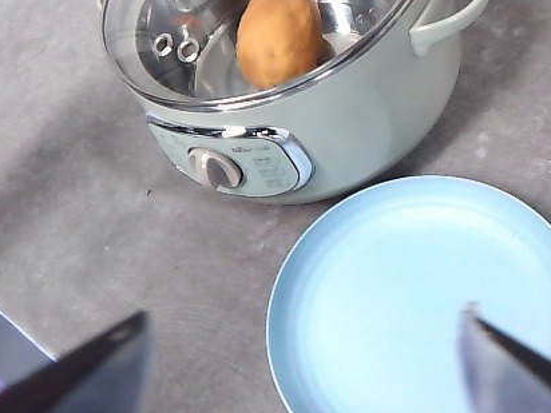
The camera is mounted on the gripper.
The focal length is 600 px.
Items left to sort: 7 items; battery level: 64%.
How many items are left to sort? 7 items
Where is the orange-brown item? In the pot.
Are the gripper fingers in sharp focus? No, they're blurry.
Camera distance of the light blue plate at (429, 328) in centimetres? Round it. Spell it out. Thirty-nine centimetres
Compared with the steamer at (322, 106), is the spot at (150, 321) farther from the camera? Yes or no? Yes
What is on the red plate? The plate is light blue, not red, and no food is on it.
